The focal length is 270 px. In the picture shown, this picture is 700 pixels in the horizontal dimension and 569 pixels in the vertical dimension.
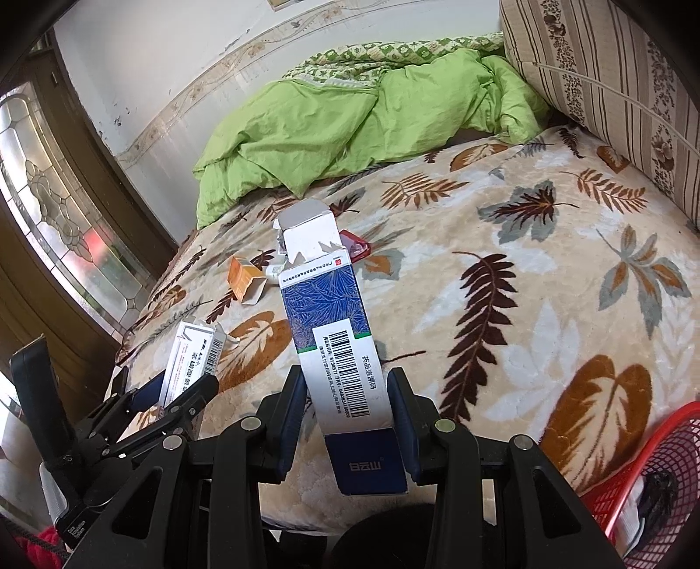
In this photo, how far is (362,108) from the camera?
1.767ft

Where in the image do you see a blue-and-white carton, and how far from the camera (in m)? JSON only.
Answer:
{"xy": [337, 350], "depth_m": 0.107}

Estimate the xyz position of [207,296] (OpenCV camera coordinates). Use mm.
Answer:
(-265, -9, 468)

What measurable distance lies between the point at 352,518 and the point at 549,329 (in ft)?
0.72

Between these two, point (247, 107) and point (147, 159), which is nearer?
point (247, 107)

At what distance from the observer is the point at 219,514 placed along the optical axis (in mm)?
41

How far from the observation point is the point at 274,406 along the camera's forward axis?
0.09 metres

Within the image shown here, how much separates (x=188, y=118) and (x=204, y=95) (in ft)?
0.42

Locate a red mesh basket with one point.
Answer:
[648, 490]

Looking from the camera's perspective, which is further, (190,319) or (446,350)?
(190,319)

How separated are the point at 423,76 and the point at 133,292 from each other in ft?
4.25

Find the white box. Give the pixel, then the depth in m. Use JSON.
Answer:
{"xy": [193, 363], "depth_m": 0.187}

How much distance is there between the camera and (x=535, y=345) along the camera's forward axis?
0.574 feet

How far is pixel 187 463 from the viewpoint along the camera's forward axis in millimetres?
59

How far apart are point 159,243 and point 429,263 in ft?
4.13

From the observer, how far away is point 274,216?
0.61 meters

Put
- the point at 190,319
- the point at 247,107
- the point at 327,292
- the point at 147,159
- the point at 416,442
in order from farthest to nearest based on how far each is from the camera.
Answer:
the point at 147,159 → the point at 247,107 → the point at 190,319 → the point at 327,292 → the point at 416,442

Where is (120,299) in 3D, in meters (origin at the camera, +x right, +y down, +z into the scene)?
(-0.932, -0.010, 0.823)

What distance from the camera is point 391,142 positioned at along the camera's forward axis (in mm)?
563

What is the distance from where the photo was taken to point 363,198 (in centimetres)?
49.2
